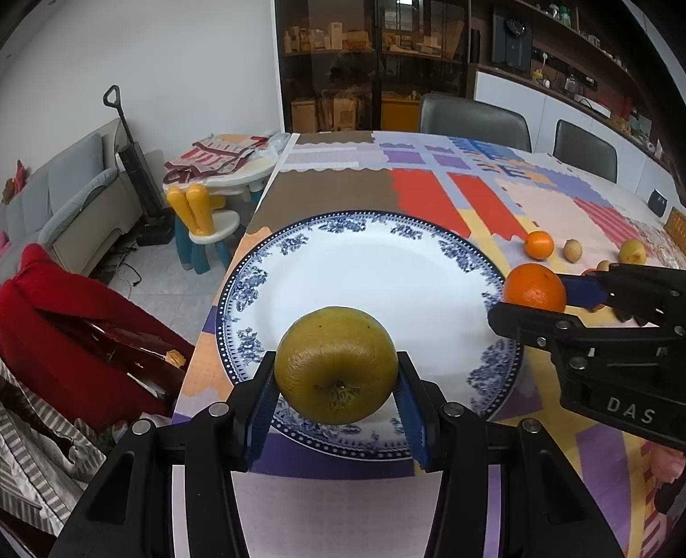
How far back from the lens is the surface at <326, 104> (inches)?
The surface at <326, 104> lies at roughly 43.7 inches from the camera.

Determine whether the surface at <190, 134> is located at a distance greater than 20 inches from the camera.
Yes.

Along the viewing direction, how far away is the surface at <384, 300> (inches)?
The estimated depth of the surface at <384, 300> from the camera is 7.7 inches.

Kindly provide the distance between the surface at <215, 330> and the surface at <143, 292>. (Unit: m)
The straight-line distance between the surface at <215, 330> and the surface at <143, 292> is 1.445 meters.

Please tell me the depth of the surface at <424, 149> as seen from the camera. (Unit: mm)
The camera sees the surface at <424, 149> at a depth of 478 millimeters.

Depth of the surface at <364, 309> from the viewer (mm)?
The surface at <364, 309> is at a depth of 189 millimeters.

